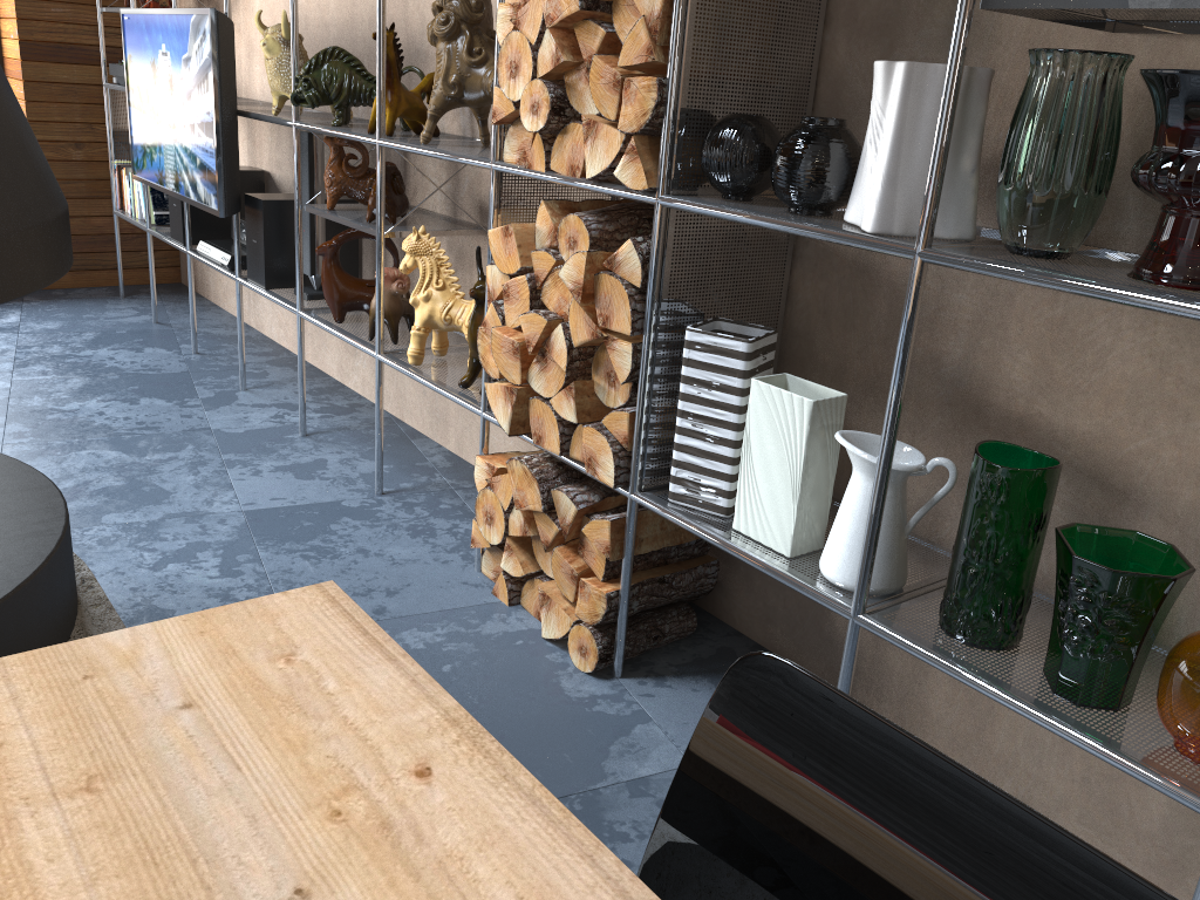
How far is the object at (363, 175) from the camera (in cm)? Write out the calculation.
Edge pixels: (324, 136), (405, 213)
Physical size ≈ 33.3 cm
Size in pixels = √((405 − 324)² + (213 − 136)²) = 112 px
Focal length ≈ 1040 px
Depth = focal length × physical size / size in pixels = 1040 × 33.3 / 112 = 309.2 cm
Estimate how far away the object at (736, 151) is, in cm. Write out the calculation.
Edge pixels: (740, 113), (740, 200)
Physical size ≈ 15.5 cm
Size in pixels = 200 − 113 = 87 px
Depth = focal length × physical size / size in pixels = 1040 × 15.5 / 87 = 185.3 cm
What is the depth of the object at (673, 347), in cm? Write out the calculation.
Edge pixels: (615, 374), (740, 322)
Physical size ≈ 27.1 cm
Size in pixels = √((740 − 615)² + (374 − 322)²) = 135 px
Depth = focal length × physical size / size in pixels = 1040 × 27.1 / 135 = 208.8 cm
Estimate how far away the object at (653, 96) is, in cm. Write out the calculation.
Edge pixels: (620, 114), (726, 114)
Physical size ≈ 19.7 cm
Size in pixels = 726 − 620 = 106 px
Depth = focal length × physical size / size in pixels = 1040 × 19.7 / 106 = 193.3 cm
